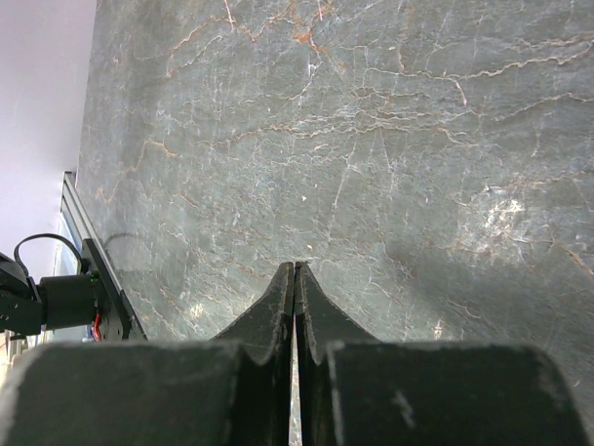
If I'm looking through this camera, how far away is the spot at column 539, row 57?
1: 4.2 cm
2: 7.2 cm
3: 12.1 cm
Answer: 3
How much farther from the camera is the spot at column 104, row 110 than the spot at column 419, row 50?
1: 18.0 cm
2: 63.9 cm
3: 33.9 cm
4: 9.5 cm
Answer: 3
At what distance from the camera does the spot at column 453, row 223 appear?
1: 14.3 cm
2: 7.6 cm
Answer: 1
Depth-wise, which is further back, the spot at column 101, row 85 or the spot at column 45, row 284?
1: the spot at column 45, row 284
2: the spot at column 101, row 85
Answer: 2
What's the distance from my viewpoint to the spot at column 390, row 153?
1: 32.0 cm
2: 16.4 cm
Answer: 2
